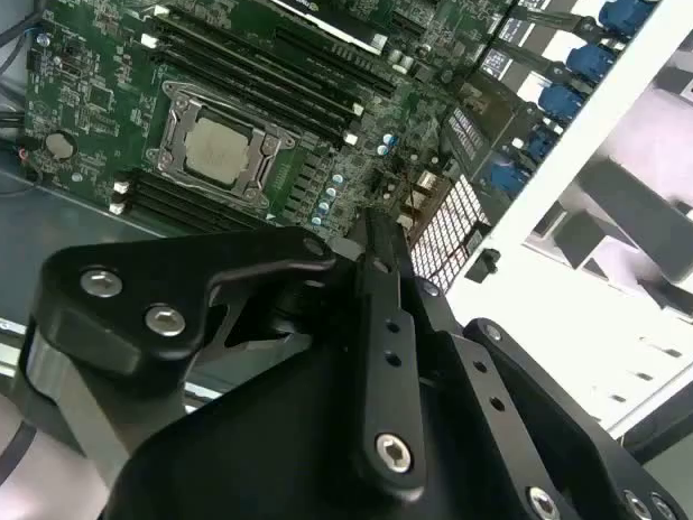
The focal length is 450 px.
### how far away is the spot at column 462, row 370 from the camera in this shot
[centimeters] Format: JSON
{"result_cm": 9}

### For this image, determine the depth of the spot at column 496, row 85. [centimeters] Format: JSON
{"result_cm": 25}

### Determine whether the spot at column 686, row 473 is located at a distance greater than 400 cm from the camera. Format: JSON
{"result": false}

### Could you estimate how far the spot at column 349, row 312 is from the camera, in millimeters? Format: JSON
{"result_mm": 105}

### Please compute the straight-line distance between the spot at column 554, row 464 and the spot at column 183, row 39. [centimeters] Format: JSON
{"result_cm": 32}

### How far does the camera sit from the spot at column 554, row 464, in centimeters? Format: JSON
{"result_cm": 10}

